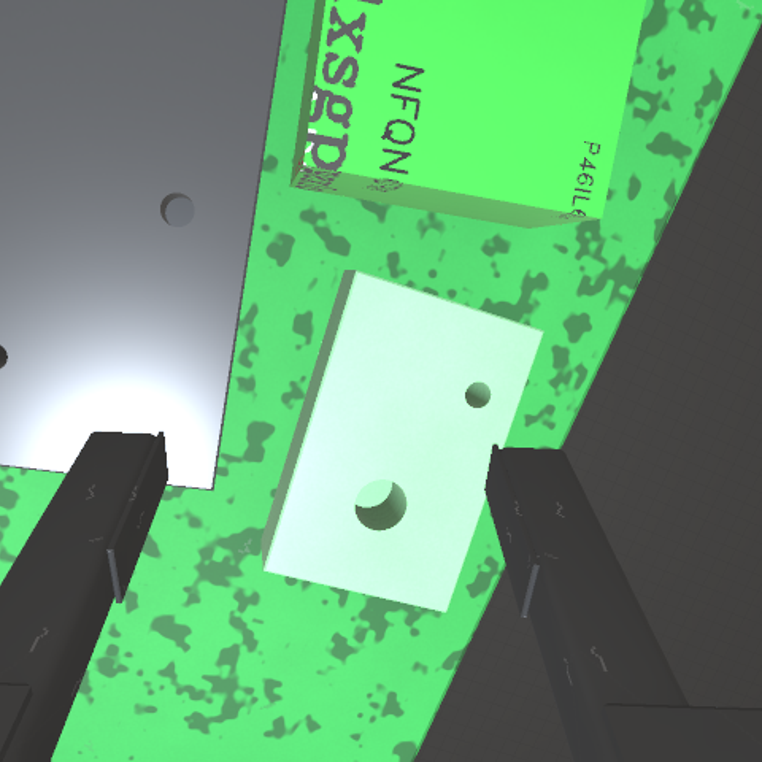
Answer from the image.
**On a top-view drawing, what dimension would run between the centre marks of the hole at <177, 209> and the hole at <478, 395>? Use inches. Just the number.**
3

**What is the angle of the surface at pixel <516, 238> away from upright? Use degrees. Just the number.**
90

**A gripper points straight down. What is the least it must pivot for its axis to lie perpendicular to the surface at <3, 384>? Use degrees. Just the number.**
0

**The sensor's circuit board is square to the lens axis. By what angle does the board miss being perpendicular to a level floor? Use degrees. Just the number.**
75

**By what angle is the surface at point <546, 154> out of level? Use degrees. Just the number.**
0

